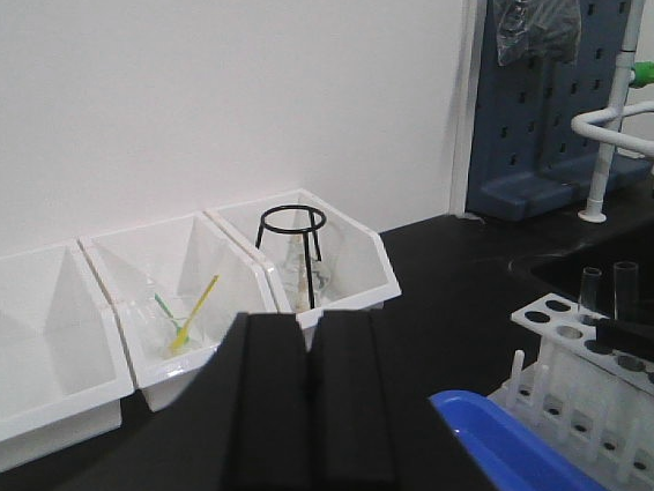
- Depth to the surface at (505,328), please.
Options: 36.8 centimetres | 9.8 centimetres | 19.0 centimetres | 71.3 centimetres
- 71.3 centimetres
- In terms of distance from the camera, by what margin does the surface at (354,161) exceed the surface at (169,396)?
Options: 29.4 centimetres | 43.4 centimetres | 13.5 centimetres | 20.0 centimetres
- 29.4 centimetres
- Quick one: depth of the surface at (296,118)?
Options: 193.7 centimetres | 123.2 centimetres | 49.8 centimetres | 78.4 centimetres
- 78.4 centimetres
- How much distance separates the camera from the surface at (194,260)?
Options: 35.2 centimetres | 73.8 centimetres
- 73.8 centimetres
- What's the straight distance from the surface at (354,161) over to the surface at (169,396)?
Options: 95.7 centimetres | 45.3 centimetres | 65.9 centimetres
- 45.3 centimetres
